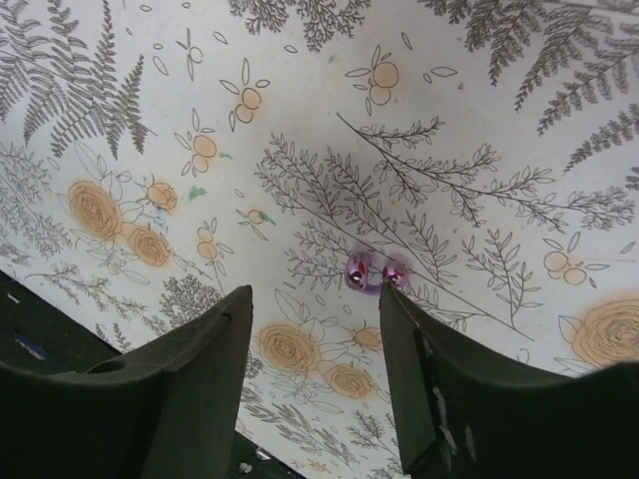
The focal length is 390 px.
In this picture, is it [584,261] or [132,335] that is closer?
[584,261]

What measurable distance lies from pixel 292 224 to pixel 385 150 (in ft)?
0.199

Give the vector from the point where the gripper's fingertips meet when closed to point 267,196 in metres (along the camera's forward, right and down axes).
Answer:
(0.047, -0.025, -0.043)

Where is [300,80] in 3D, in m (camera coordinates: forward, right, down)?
(0.165, -0.008, -0.069)

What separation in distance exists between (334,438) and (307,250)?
144mm

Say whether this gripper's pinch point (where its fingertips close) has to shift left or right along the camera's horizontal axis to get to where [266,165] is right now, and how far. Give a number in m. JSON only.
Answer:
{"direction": "left", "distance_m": 0.024}

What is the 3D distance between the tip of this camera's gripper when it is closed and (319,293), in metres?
0.065

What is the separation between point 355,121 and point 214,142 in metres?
0.072

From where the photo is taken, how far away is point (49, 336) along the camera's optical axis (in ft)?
1.078

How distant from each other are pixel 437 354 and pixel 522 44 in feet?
0.382

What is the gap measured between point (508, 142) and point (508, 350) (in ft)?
0.337

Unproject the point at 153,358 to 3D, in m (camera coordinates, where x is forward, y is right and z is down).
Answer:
(0.079, -0.034, 0.023)

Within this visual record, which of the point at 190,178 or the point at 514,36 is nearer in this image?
the point at 514,36

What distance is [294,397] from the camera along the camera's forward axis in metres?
0.260

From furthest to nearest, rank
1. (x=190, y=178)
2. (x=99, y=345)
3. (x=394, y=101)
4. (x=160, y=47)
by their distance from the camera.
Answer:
(x=99, y=345) → (x=190, y=178) → (x=160, y=47) → (x=394, y=101)

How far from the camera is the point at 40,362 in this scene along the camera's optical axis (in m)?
0.351

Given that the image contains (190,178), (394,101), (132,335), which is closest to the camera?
(394,101)

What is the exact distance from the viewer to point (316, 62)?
0.160 meters

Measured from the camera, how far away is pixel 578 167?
14.6 cm

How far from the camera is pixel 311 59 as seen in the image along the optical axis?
160mm

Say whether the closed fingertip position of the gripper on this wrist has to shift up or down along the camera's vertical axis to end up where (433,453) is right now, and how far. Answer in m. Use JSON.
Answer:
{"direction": "down", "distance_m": 0.024}

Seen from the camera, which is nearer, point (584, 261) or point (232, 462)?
point (584, 261)

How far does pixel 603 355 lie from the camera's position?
177mm

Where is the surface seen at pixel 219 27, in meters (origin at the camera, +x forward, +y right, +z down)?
(0.166, -0.043, -0.092)

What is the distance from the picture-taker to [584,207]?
0.152 meters

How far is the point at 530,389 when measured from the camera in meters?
0.043

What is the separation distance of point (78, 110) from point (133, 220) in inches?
2.58
